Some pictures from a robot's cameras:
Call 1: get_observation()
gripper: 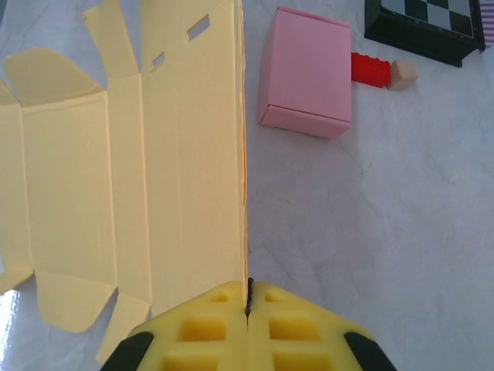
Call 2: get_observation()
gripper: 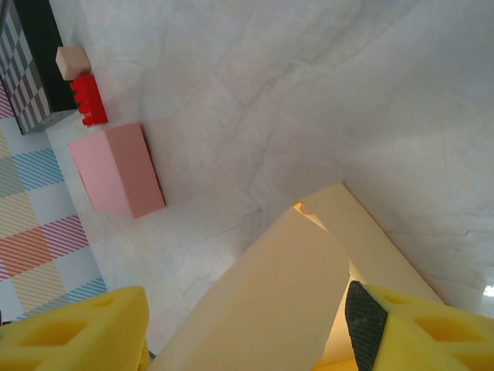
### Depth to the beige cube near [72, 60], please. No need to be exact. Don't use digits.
thirty-nine centimetres

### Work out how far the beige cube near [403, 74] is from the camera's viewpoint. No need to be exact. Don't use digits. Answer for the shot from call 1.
forty-two centimetres

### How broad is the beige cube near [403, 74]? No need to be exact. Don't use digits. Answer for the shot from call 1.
four centimetres

